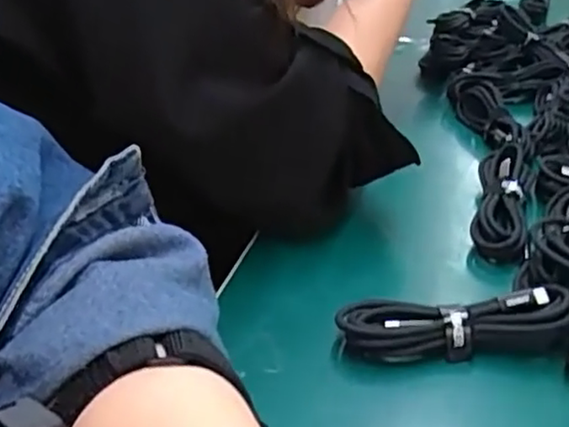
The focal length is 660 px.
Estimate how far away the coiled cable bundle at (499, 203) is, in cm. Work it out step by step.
Edges: (508, 142), (504, 264)
Actual size ≈ 8.1 cm
Size in pixels = sqrt((508 - 504)^2 + (264 - 142)^2) = 122 px
Distance from the camera = focal length * actual size / size in pixels = 660 * 8.1 / 122 = 43.8 cm
